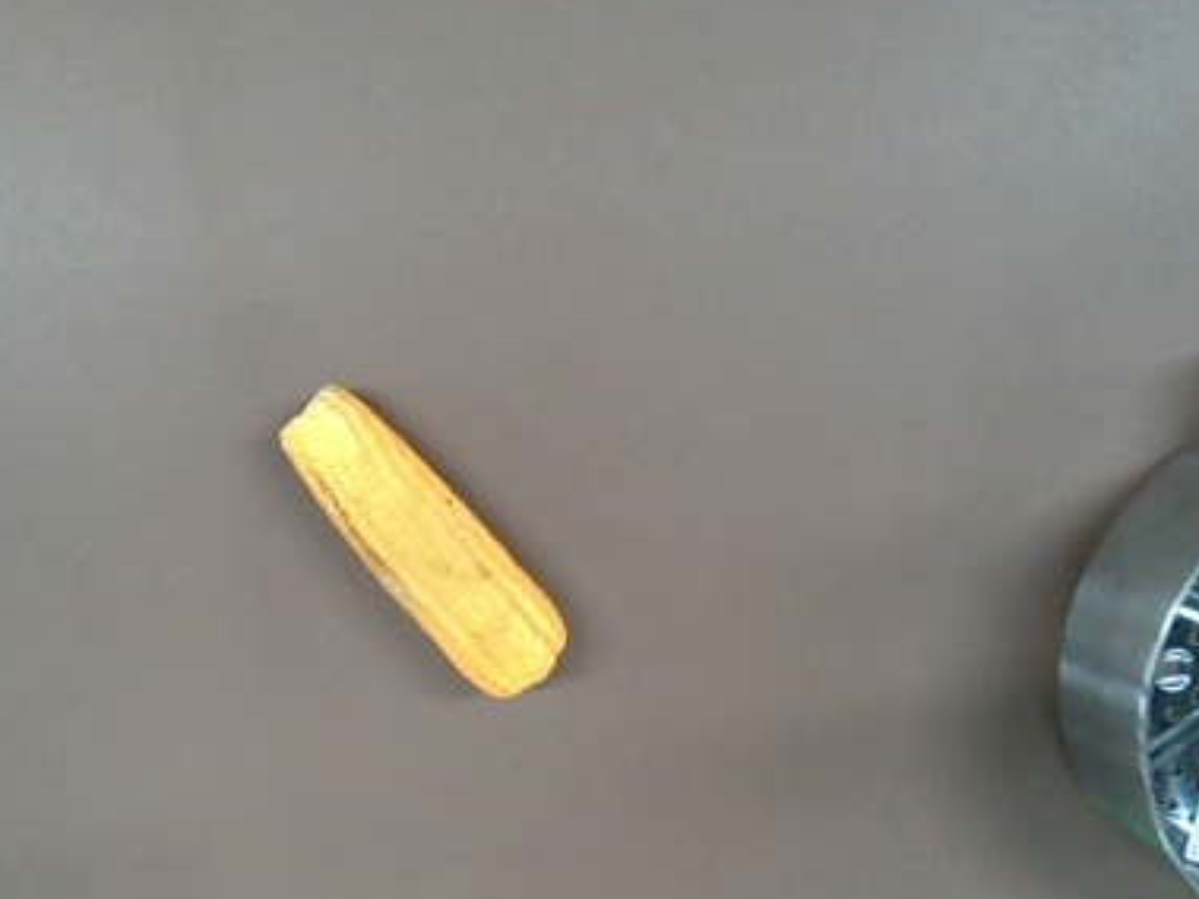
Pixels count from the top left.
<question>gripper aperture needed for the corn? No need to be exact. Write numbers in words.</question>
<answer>two inches</answer>
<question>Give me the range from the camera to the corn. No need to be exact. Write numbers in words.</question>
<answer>twenty inches</answer>
